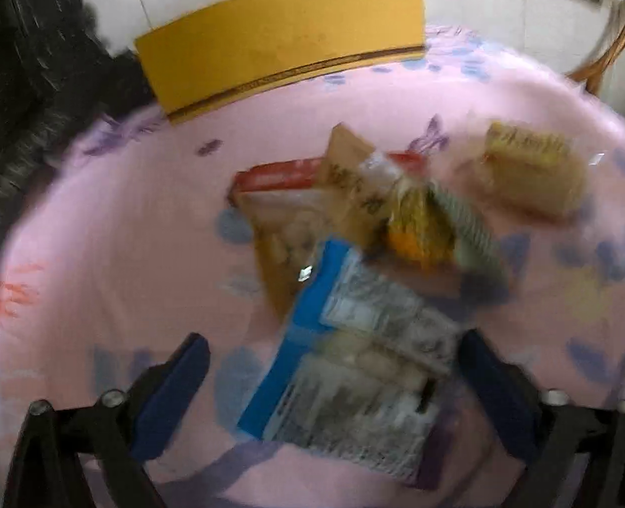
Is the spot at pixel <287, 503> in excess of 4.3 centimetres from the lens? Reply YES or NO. YES
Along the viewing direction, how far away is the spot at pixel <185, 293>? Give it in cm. It's 16.0 centimetres away.
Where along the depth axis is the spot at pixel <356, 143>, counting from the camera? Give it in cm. 15.3 centimetres, roughly.
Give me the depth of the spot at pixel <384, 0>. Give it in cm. Around 24.5 centimetres.
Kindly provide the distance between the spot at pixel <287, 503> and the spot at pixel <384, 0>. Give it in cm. About 41.3 centimetres, straight-line.
